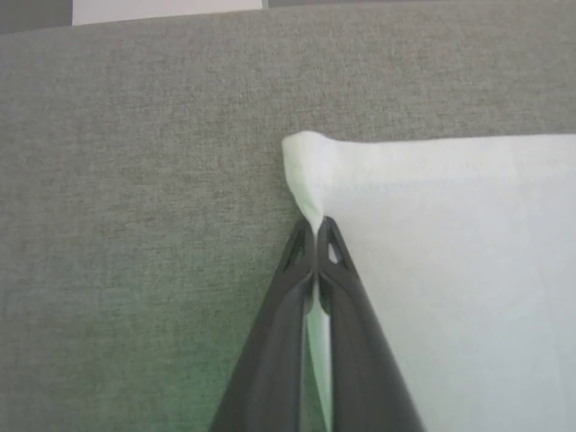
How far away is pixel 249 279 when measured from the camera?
104 millimetres

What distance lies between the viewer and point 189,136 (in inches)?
4.49

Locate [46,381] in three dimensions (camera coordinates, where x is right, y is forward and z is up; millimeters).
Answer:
(-84, 104, -58)

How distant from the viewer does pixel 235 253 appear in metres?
0.106

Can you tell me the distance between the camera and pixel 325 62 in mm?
118

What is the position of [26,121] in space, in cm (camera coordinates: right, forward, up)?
(-10.3, 11.6, 3.7)

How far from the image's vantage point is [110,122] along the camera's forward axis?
0.379ft

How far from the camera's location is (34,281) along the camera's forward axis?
10.7cm

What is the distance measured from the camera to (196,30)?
0.394ft

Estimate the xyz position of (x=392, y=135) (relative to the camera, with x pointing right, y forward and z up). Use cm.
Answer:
(4.1, 11.3, 3.2)

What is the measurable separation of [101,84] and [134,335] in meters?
0.097

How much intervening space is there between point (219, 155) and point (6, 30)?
0.116 m

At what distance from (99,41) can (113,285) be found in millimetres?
98

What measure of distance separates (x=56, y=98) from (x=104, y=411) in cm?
11.8

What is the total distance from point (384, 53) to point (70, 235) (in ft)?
0.465

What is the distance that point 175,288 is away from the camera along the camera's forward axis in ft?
0.342

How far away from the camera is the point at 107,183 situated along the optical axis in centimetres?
11.2
